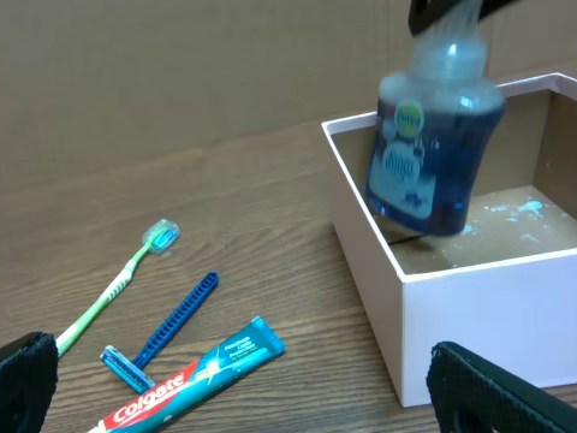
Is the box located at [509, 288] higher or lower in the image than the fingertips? Higher.
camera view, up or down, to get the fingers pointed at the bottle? Up.
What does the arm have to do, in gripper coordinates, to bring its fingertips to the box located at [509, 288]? Right: 4.7 inches, down: 1.2 inches and forward: 2.7 inches.
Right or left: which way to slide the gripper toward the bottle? Right.
